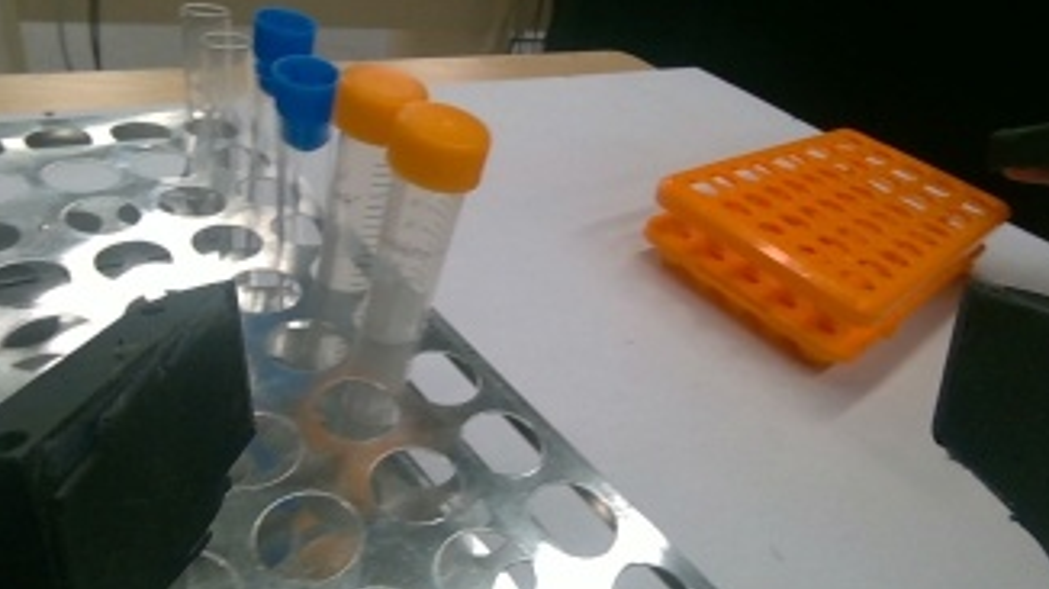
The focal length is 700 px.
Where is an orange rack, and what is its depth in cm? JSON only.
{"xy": [818, 230], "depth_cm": 35.2}
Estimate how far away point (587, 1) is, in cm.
152.6
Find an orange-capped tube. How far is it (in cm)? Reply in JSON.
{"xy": [439, 136], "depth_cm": 14.2}
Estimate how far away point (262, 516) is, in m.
0.128
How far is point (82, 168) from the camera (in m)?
0.210
